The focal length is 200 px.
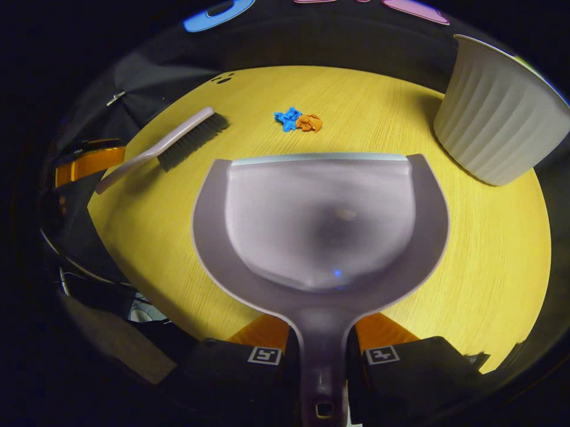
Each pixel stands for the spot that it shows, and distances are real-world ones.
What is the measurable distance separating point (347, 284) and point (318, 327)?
0.202ft

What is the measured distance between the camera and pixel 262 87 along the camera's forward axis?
0.369 metres

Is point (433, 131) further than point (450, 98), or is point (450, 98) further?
point (433, 131)

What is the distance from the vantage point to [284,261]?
16.8 centimetres

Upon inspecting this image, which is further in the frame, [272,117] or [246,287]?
[272,117]

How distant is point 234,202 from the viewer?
19.0 cm

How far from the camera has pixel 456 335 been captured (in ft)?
0.321

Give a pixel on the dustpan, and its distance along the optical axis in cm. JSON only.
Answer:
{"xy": [321, 219], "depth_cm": 17.1}

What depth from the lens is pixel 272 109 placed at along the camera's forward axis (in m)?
0.307

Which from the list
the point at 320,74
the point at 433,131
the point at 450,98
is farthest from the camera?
the point at 320,74

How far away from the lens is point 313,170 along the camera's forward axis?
0.578 feet

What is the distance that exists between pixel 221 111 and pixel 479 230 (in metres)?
0.520

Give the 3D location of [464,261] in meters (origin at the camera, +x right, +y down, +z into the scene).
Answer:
(0.196, 0.061, 0.134)

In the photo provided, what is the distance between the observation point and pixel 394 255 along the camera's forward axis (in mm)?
143

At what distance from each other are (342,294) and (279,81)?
511mm

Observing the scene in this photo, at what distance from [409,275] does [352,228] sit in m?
0.070

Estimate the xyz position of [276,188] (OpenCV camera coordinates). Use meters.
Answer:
(-0.009, -0.028, 0.184)

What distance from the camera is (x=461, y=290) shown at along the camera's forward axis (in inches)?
4.80
